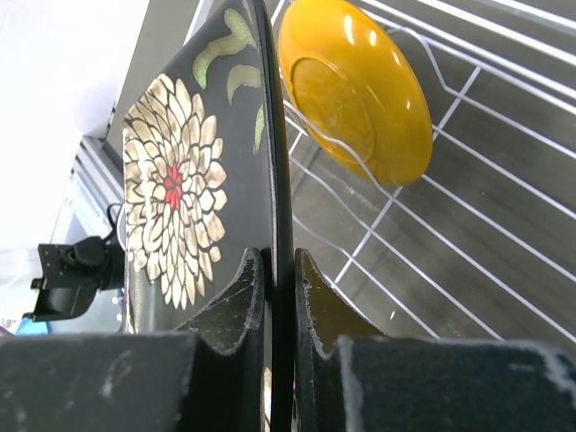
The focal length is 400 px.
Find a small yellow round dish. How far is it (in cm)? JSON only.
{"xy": [349, 79], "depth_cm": 23.8}
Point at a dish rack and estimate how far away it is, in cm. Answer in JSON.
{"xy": [492, 249], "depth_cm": 28.0}
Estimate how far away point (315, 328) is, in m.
0.08
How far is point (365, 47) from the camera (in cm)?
22.3
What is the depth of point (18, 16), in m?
0.57
